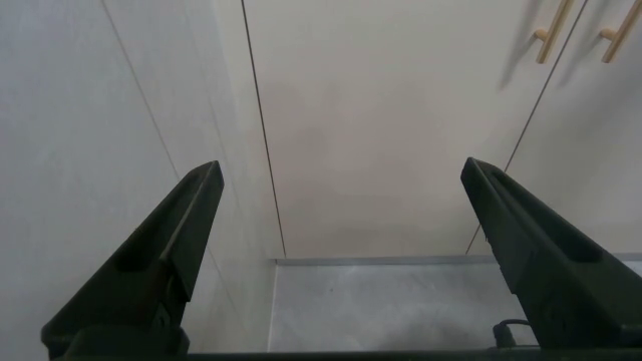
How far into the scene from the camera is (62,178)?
6.02 inches

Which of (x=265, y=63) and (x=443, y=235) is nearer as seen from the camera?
(x=265, y=63)

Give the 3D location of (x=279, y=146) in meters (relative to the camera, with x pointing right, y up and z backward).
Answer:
(-0.061, 0.056, -0.495)

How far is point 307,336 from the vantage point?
0.676 m

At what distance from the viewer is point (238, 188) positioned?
462 millimetres

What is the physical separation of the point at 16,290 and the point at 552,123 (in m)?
0.589

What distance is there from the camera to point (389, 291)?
754 mm

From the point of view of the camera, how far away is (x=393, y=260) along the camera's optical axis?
2.634ft

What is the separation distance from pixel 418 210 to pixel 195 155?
0.443 m

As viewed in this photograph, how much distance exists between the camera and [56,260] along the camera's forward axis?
149mm

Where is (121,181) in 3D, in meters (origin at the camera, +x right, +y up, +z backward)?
(-0.120, 0.002, -0.196)

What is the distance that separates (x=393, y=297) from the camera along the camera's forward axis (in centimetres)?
74.1

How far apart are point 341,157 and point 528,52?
28.2 cm

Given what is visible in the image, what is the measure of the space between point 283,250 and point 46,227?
1.883 ft

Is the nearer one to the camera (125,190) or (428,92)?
(125,190)

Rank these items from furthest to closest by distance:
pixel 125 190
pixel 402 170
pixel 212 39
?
pixel 402 170
pixel 212 39
pixel 125 190

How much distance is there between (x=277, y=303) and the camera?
72.0 cm
